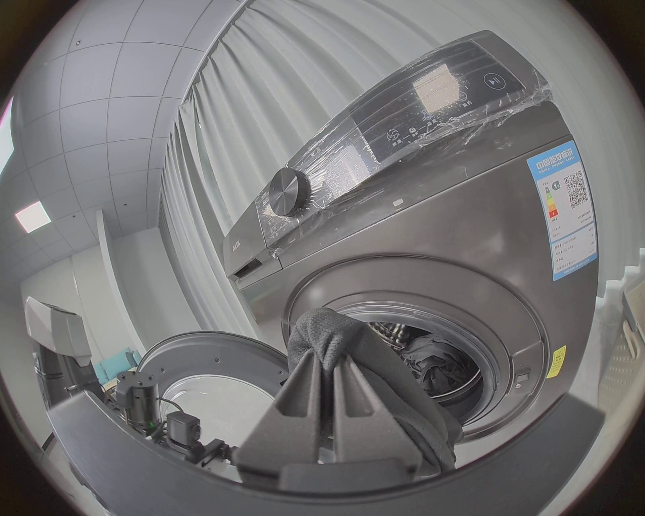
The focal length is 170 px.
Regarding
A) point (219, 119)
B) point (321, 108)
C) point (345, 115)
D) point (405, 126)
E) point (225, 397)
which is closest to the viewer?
point (405, 126)

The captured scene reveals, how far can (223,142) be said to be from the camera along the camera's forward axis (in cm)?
106.3

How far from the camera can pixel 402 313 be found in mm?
192

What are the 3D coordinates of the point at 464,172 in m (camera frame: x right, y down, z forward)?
(0.116, -0.070, 0.110)

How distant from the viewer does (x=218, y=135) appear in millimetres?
1074

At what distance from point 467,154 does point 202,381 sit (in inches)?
20.60

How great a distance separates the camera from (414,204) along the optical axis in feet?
0.472

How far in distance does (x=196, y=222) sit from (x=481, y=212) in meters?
1.801

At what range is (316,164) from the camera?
0.185 meters

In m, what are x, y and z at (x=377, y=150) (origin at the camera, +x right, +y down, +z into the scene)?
(0.049, -0.097, 0.140)

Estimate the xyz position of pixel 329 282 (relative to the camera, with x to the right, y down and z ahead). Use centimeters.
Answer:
(0.9, 3.6, 24.4)

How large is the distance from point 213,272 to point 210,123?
1.316 m

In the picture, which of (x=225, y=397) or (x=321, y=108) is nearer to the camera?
(x=225, y=397)

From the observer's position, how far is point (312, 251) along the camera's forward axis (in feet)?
0.747

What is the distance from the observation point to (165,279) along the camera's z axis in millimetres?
2992

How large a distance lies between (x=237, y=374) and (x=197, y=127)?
2.065 metres

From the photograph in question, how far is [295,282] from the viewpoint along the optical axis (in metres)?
0.271

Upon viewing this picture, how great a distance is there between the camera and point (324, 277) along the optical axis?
245 mm

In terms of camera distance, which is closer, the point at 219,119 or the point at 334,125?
the point at 334,125

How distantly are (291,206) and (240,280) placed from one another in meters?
0.271

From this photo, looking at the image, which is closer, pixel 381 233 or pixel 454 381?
pixel 381 233

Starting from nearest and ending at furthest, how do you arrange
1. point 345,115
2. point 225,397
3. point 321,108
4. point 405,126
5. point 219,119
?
point 405,126 < point 345,115 < point 225,397 < point 321,108 < point 219,119

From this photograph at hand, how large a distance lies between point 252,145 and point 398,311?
119.8 cm
